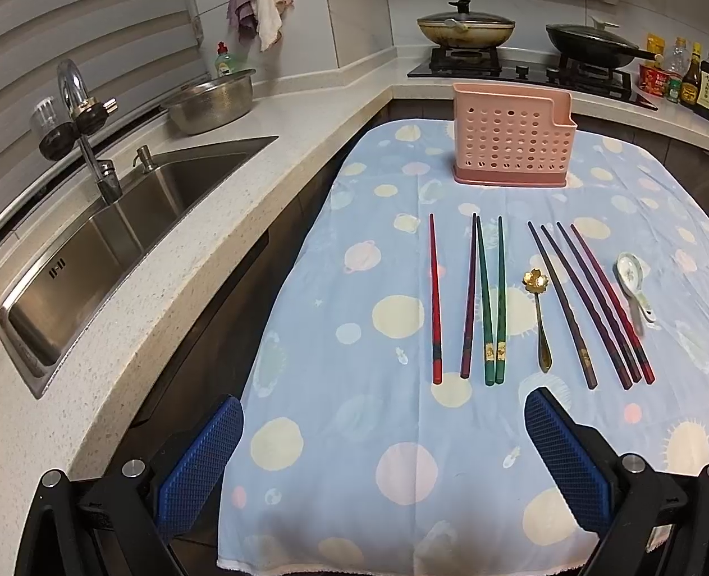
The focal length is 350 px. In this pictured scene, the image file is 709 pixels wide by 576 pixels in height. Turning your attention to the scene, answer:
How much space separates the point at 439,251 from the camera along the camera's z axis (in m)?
0.384

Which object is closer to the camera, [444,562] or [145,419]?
[444,562]

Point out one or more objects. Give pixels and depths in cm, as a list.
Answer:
- steel bowl [209,104]: 71.3 cm
- gold flower spoon [538,314]: 30.2 cm
- spotted blue tablecloth [357,449]: 24.4 cm
- pink perforated utensil holder [512,137]: 41.5 cm
- white ceramic spoon [632,280]: 30.1 cm
- sink [99,247]: 61.0 cm

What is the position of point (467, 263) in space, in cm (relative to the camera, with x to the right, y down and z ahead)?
(12.3, -2.7, 36.5)

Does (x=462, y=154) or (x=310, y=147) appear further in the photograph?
(x=310, y=147)

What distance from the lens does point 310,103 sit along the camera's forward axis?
75.8 cm

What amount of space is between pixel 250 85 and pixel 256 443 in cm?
85.6

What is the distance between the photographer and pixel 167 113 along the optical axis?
0.811 metres

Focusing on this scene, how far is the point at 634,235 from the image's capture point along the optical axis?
354 millimetres

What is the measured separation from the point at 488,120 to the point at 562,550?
1.594 ft

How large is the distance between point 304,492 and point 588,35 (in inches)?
47.29

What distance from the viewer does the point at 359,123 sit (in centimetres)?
65.9

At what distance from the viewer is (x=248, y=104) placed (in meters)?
0.794

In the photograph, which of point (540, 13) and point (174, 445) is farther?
point (540, 13)

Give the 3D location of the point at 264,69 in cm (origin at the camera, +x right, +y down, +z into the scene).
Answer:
(-28.4, -65.4, 86.8)

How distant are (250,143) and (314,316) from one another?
0.431 m

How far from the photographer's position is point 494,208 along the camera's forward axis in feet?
1.412

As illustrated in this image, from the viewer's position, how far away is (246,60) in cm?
85.4
